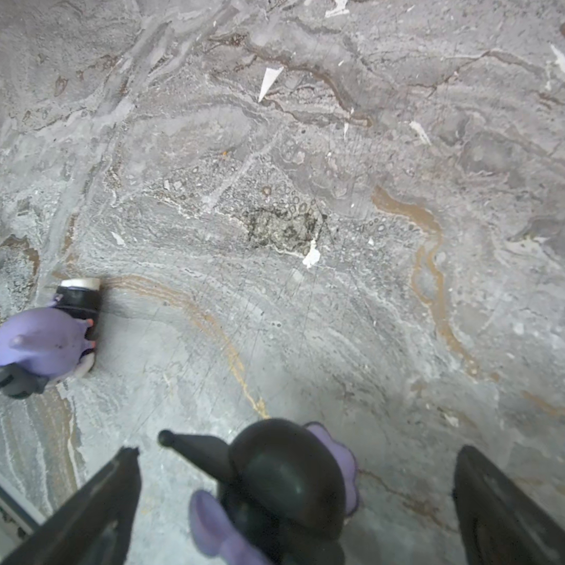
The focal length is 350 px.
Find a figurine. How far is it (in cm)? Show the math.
Pixel: (43, 344)
Opposite edges: (15, 315), (47, 383)
Apparent span = √((47 − 15)² + (383 − 315)²) = 75 px
Real span ≈ 3.1 cm
Distance = focal length × real span / apparent span = 350 × 3.1 / 75 = 14.5 cm
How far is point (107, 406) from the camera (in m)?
0.167
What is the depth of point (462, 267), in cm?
12.9
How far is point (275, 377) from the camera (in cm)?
14.3
